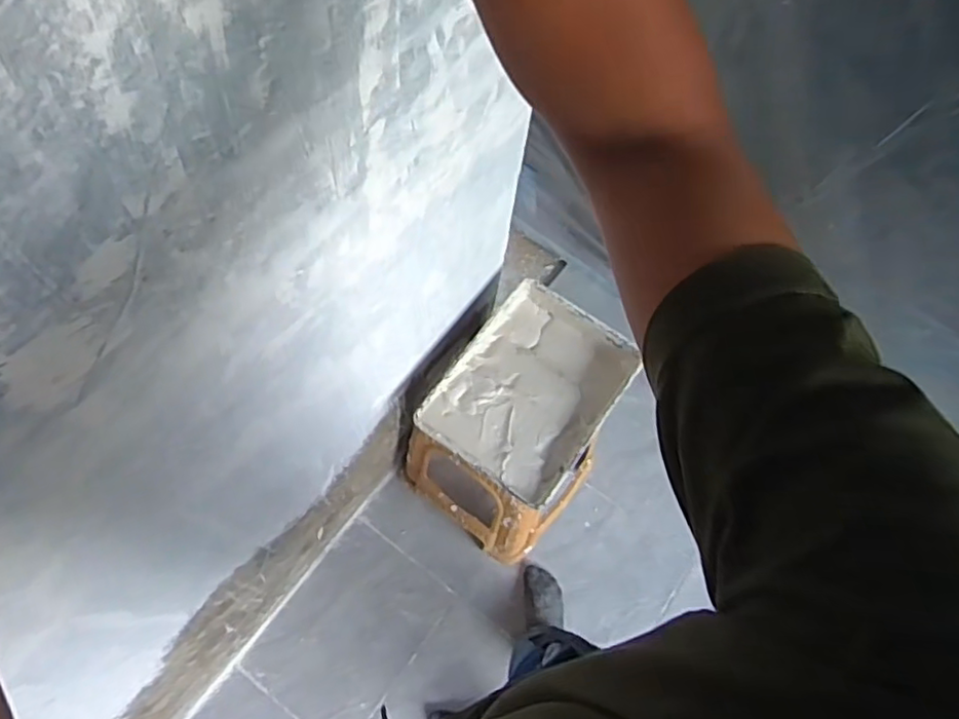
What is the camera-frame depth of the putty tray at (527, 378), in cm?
119.2
